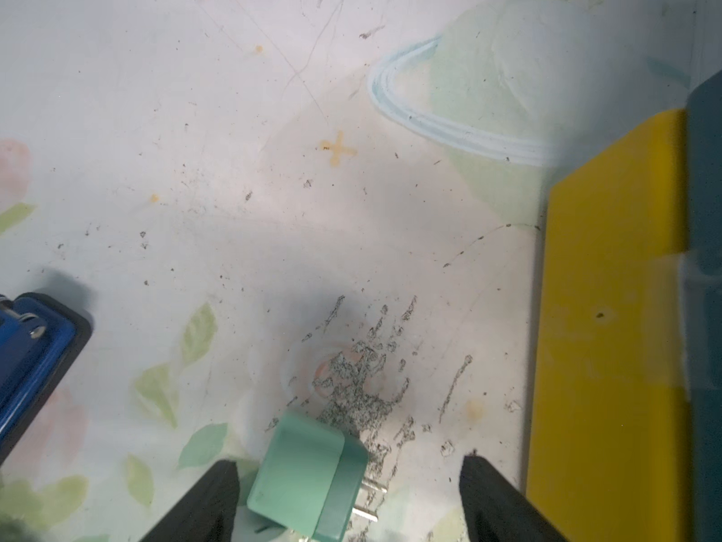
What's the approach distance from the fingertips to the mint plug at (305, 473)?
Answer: 2.6 cm in the pointing direction.
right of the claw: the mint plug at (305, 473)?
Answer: No.
